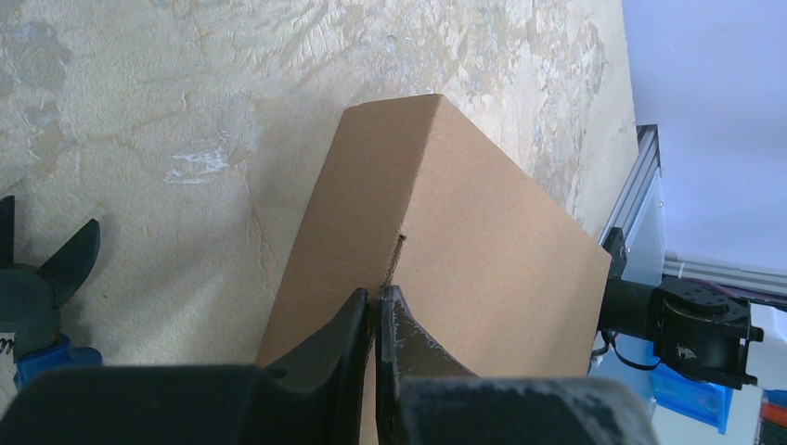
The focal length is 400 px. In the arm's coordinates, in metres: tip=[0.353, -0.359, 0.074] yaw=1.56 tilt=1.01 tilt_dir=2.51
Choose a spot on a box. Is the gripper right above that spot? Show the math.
Box: at (483, 233)
Going straight down, the gripper lands at: (336, 279)
Offset right in the picture ≈ 0.062 m
Offset up in the picture ≈ 0.019 m
Picture right, in the arm's axes = (cos(yaw), sin(yaw)) = (cos(1.56), sin(1.56)) = (0.011, 1.000)
Picture up, in the arm's axes = (-sin(yaw), cos(yaw)) = (-1.000, 0.011)
Move = offset right * picture right + offset up * picture up = 0.062 * (0.011, 1.000) + 0.019 * (-1.000, 0.011) = (-0.018, 0.062) m
New position = tip + move = (0.353, -0.359) + (-0.018, 0.062) = (0.335, -0.297) m
Distance to move = sqrt((-0.018)^2 + 0.062^2) = 0.065 m
Lined up (within 0.02 m)? 0.065 >= 0.02, so no
